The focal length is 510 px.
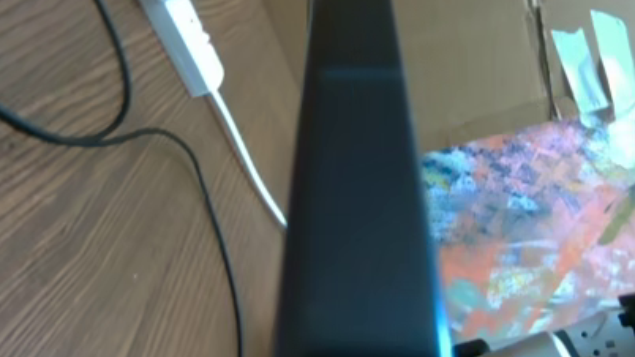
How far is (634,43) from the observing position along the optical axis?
0.87 m

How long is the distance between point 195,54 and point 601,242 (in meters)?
0.99

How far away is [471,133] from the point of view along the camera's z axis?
0.99 m

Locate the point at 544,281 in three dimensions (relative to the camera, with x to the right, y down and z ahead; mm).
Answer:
(540, 246, 1185)

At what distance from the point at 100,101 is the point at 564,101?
83.2 centimetres

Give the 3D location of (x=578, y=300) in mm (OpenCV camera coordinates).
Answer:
(638, 299, 1206)

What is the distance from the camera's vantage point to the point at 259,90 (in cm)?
75.4

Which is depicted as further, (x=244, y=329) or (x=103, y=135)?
(x=244, y=329)

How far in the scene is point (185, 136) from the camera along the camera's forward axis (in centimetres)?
52.1

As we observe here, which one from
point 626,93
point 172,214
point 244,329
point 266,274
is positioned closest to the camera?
point 172,214

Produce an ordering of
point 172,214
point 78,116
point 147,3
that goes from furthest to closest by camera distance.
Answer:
1. point 147,3
2. point 172,214
3. point 78,116

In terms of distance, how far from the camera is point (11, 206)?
309 millimetres

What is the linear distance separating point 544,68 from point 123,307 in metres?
0.82

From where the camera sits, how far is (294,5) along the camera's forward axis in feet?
2.92

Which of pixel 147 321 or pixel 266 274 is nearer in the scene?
pixel 147 321

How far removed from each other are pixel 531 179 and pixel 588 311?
43.2 cm

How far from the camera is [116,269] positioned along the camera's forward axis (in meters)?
0.38

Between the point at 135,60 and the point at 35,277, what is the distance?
0.745ft

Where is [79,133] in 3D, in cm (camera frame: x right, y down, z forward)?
(-17.0, -3.2, 37.9)

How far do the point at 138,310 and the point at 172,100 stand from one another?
0.707ft

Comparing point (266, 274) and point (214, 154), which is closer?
point (214, 154)

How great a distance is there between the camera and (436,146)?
1010 millimetres

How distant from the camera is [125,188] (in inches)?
16.25
